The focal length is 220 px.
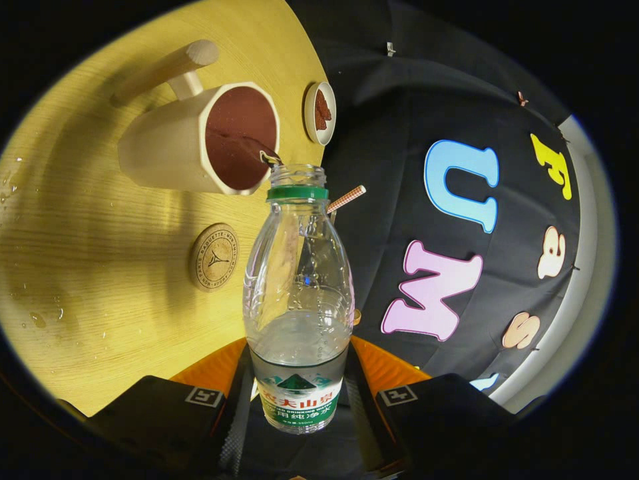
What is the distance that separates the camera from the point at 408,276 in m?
0.650

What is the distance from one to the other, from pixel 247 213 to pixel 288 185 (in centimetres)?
23.2

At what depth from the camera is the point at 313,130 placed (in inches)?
17.39

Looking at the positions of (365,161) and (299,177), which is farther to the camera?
(365,161)

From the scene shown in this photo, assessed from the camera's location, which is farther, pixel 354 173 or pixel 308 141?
pixel 354 173

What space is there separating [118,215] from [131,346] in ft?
0.462

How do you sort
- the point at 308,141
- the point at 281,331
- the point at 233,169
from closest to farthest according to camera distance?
the point at 281,331
the point at 233,169
the point at 308,141

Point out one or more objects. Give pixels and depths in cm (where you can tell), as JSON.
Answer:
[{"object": "cork coaster", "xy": [213, 257], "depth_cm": 24.2}, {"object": "clear plastic bottle", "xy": [299, 293]}, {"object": "wet wooden counter", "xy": [89, 279]}, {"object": "cup", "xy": [202, 143], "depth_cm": 8.2}]

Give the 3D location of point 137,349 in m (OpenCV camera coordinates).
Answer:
(-0.174, 0.120, 0.128)

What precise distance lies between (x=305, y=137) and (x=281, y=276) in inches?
19.32

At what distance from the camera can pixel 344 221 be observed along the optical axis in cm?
68.8

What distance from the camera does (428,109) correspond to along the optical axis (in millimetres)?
604

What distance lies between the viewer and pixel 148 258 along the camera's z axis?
5.99 inches

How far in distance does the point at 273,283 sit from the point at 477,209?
763 mm

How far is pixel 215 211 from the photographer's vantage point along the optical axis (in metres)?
0.238

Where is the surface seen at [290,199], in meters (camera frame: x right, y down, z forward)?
(-0.013, -0.021, 0.098)

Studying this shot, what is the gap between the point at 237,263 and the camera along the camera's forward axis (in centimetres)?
29.5

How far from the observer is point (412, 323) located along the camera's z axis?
25.57 inches
